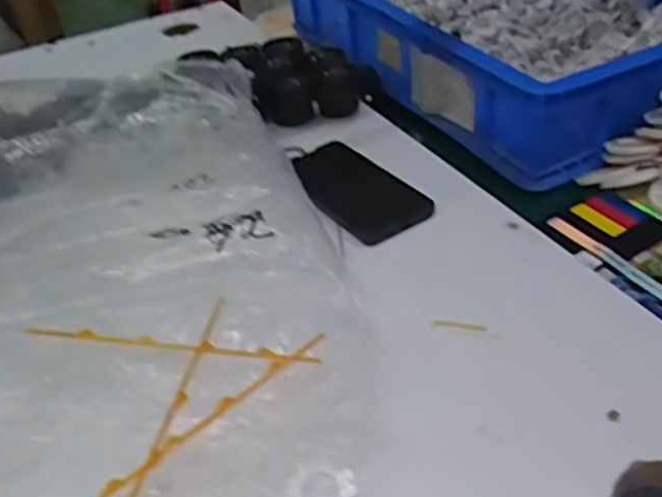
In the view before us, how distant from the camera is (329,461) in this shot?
0.40 meters

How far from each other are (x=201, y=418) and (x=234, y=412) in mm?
20

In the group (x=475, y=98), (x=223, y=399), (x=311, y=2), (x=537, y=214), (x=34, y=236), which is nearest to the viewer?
(x=223, y=399)

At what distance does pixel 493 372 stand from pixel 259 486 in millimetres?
173

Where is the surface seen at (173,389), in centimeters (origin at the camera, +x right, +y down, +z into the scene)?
(-9.9, 8.9, 43.1)

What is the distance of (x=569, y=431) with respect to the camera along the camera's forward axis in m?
0.42

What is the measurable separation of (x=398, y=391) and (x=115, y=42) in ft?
2.91

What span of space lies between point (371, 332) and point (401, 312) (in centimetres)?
3.7

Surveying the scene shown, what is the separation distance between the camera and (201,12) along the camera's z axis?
1.18 metres

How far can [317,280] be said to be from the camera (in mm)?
502

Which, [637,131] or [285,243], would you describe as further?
[637,131]

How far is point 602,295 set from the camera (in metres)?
0.50

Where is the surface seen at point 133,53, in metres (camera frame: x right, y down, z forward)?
(-0.307, -0.303, 1.066)

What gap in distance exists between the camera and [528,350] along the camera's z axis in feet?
1.55

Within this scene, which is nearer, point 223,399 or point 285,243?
point 223,399

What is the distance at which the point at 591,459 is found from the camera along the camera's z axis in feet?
1.31

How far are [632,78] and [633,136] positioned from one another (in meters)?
0.06

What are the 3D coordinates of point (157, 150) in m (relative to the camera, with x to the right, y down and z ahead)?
(-0.167, -0.094, 0.659)

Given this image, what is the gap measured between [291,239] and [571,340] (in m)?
0.22

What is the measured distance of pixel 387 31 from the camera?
841 mm

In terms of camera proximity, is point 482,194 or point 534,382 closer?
point 534,382

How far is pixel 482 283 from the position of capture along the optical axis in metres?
0.53

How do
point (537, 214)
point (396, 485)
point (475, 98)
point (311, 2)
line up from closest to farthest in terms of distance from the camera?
point (396, 485) < point (537, 214) < point (475, 98) < point (311, 2)
